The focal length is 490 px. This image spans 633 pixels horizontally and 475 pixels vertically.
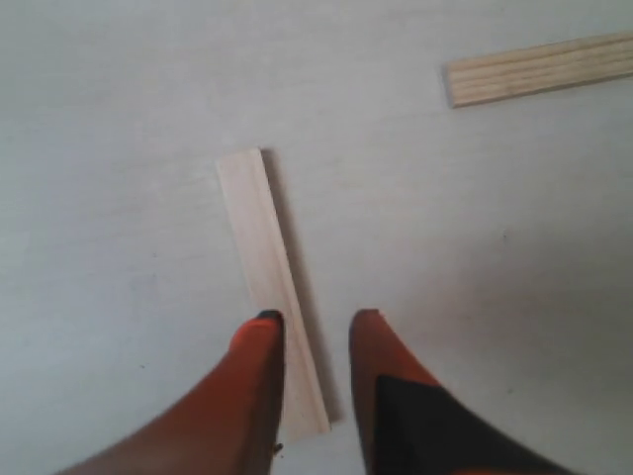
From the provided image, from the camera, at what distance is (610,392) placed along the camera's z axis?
199 mm

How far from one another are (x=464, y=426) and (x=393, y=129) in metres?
0.145

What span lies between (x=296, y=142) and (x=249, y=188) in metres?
0.027

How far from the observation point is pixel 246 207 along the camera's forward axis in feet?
0.628

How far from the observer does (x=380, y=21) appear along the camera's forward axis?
20.4 centimetres

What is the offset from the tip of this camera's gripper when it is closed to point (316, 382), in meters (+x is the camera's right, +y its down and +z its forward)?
(-0.001, 0.032, 0.068)

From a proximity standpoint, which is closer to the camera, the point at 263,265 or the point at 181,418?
the point at 181,418

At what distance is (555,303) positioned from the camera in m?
0.200

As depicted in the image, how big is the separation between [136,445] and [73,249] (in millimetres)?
138

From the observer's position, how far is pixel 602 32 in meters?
0.211

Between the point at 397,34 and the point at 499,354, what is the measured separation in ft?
0.450

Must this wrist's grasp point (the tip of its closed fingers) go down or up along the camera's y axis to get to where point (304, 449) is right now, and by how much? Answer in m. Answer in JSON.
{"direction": "down", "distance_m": 0.057}

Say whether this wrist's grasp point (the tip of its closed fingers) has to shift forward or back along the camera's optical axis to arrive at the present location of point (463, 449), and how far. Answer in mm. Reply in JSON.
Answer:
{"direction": "back", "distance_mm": 49}

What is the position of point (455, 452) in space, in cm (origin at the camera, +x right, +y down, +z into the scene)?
(2.1, 3.5, 7.2)

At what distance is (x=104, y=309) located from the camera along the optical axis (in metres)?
0.185

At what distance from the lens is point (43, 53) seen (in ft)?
0.625

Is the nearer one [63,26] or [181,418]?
[181,418]

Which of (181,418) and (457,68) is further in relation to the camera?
(457,68)

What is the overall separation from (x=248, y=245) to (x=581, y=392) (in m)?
0.146

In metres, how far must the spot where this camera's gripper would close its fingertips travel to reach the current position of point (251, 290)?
0.075

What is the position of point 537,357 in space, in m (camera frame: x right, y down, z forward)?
(0.090, 0.057, 0.198)

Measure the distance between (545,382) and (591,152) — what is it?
97 mm

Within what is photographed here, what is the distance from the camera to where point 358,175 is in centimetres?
19.7

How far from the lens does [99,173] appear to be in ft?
0.619

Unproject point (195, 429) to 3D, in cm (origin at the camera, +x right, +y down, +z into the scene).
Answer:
(-1.8, 3.3, 7.6)
